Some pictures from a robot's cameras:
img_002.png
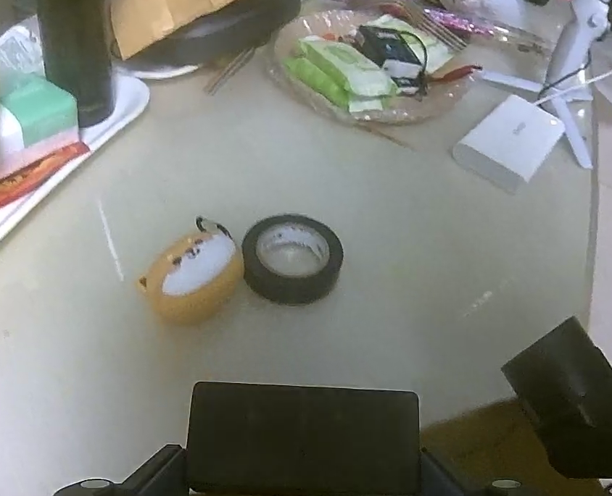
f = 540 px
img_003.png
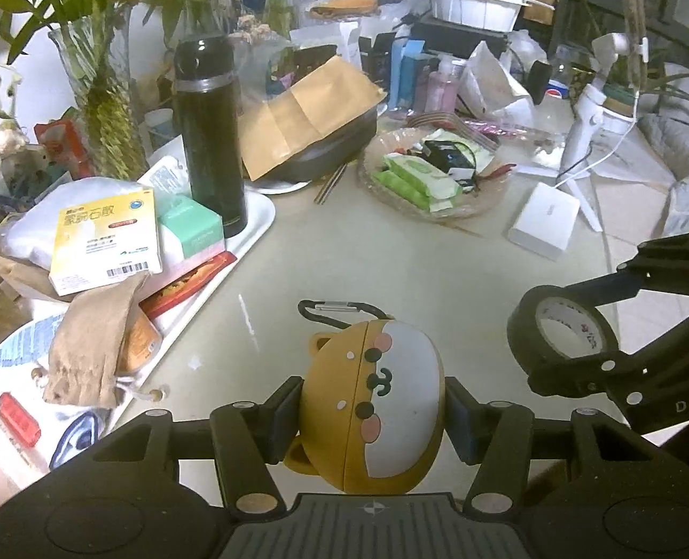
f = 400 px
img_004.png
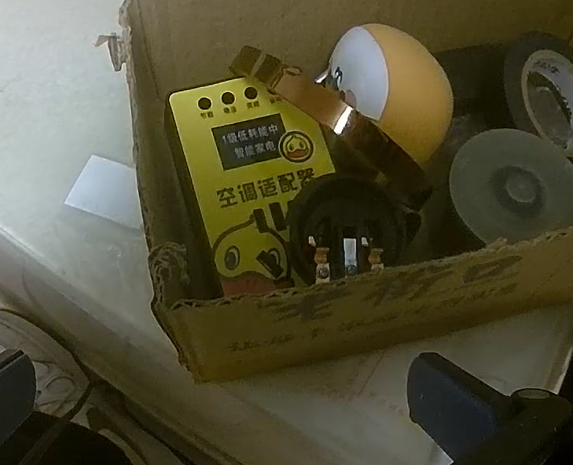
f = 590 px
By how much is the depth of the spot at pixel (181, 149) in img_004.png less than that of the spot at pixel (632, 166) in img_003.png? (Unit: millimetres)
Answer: 898 millimeters
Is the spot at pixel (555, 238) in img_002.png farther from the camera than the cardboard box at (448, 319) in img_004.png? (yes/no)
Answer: Yes
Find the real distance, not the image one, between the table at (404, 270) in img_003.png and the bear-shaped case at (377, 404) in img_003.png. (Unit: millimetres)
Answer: 345 millimeters
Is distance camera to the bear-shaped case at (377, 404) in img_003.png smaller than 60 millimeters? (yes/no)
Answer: No
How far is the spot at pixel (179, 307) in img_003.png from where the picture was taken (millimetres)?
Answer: 390 millimeters
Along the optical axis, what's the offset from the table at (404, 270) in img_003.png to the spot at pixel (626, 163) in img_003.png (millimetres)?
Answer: 665 millimeters
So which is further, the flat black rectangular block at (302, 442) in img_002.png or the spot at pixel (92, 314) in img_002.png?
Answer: The spot at pixel (92, 314) in img_002.png
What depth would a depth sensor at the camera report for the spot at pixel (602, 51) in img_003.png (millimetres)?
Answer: 459 millimeters
